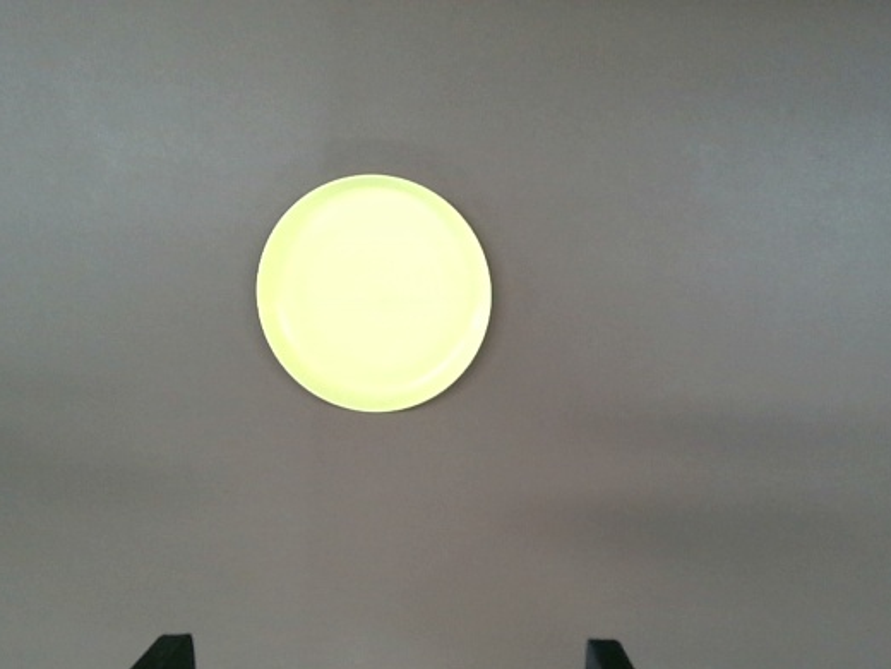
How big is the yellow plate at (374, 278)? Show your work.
Actual size ≈ 18.6 cm
Edges: (374, 175), (374, 410)
Size in the image = 410 − 175 = 235 px
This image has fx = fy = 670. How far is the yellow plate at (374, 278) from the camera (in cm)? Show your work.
Distance = focal length × actual size / size in the image = 670 × 18.6 / 235 = 53.0 cm
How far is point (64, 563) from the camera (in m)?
0.596
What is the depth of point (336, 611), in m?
0.599
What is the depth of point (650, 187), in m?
0.518
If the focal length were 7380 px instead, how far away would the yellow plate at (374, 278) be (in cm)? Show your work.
Distance = focal length × actual size / size in the image = 7380 × 18.6 / 235 = 584.1 cm
